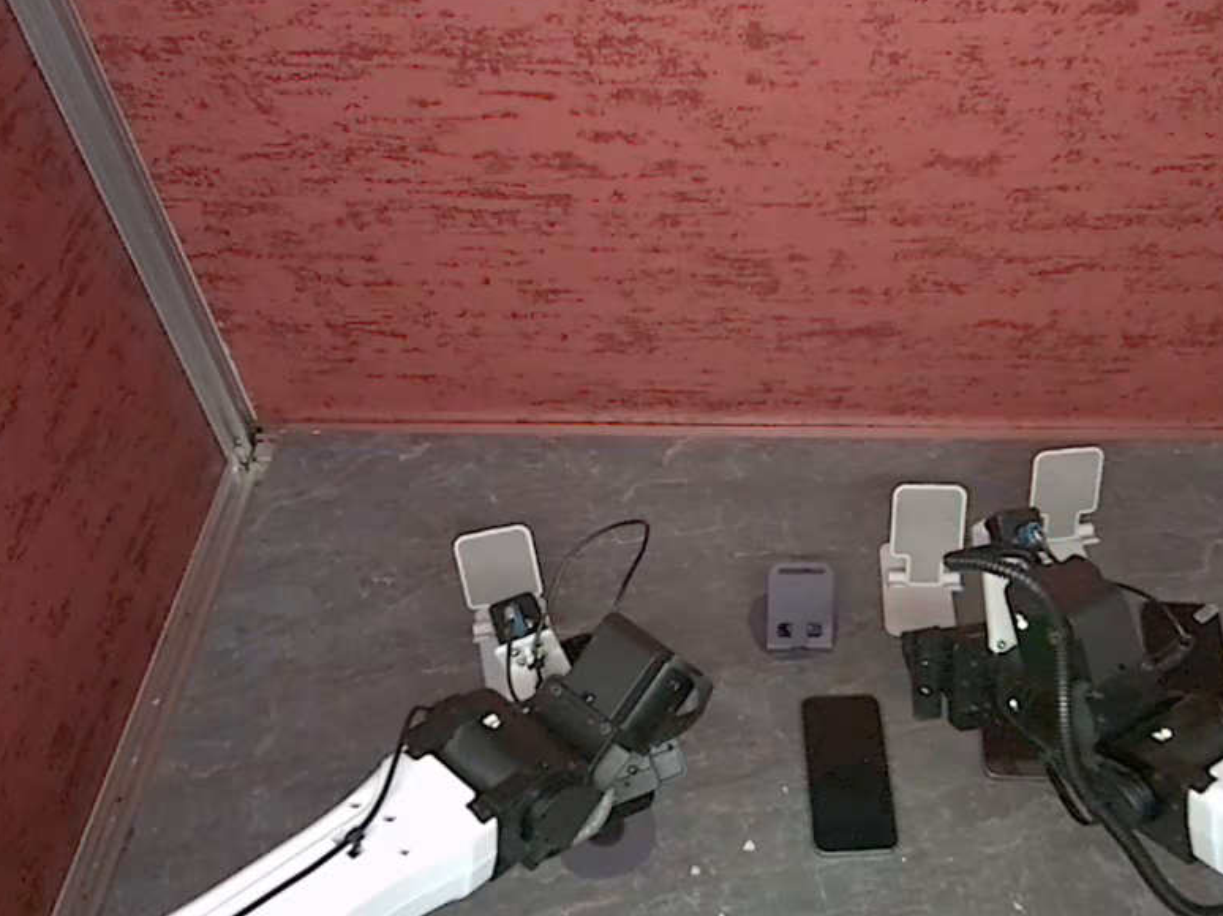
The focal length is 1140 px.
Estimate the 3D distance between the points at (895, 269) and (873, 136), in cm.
14.3
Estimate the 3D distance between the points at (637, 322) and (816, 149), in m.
0.26
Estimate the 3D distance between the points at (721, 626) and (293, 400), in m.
0.55
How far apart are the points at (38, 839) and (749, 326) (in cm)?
77.2
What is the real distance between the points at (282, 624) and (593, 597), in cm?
29.1
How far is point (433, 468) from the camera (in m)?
1.21
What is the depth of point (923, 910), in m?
0.91
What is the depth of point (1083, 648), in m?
0.64
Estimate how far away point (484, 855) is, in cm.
53.6
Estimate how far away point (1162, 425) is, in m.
1.27
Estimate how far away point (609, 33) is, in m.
0.92
